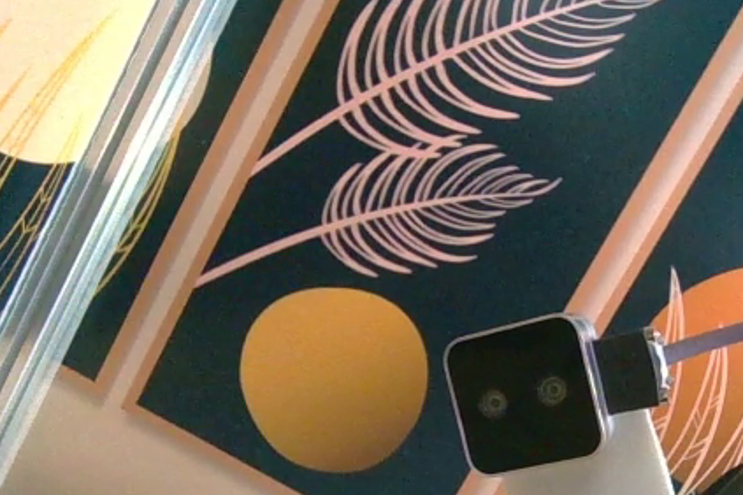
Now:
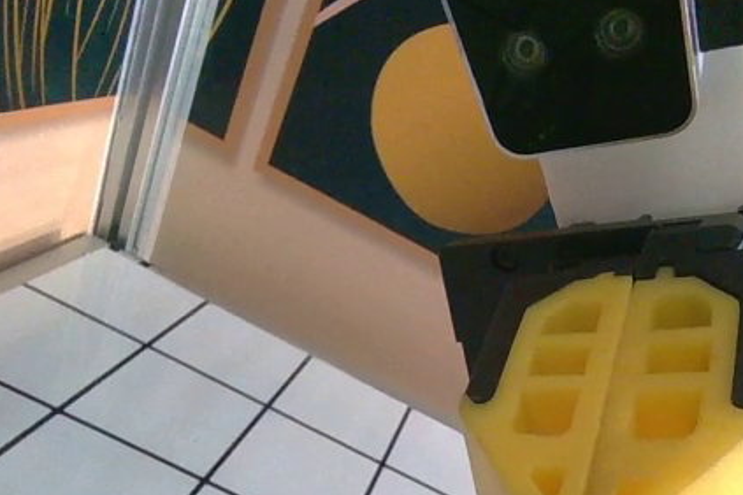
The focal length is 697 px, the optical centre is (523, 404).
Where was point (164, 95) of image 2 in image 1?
[38, 341]
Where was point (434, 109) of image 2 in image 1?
[299, 358]
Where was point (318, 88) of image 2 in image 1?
[192, 338]
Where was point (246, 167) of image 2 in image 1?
[113, 406]
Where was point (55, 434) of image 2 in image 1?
out of view
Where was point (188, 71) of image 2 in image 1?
[68, 319]
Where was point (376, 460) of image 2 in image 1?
out of view
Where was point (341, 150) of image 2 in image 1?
[209, 392]
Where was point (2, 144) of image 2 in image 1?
out of view
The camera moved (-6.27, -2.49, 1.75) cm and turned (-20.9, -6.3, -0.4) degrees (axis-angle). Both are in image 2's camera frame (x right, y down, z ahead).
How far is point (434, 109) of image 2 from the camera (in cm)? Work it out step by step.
In image 1: (299, 358)
Lens distortion: small
Without the rotation = (299, 358) rotated by (20.9, 6.3, 0.4) degrees = (366, 88)
Shift in x = 366 - 434 = -68 px
Pixels from centre = 366 - 523 = -157 px
Depth = (focal length * move right - pixels from centre * move ahead) / shift = (697 * (-6.27) - (-157) * 1.75) / (-68) = (-4370.19 - (-274.75)) / (-68) = -4095.44 / (-68) = 60.2 cm
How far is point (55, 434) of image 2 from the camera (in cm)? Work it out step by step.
In image 1: out of view, so can't triangulate
Depth ≈ 42.6 cm
